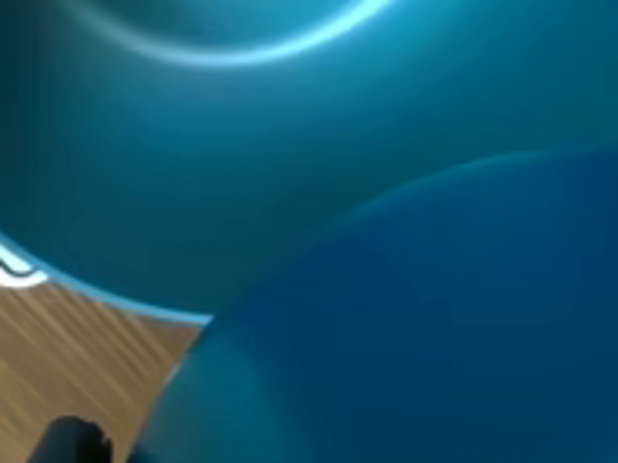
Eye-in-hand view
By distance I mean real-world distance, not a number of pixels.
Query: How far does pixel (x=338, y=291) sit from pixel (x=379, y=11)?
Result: 17.8 cm or so.
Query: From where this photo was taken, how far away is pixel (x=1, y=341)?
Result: The depth is 32.5 cm.
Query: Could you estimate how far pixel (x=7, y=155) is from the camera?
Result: Roughly 19.4 cm.
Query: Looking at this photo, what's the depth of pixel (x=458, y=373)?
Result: 7.0 cm from the camera.
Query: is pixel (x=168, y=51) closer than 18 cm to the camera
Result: no
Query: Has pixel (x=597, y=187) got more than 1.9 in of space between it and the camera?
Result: yes
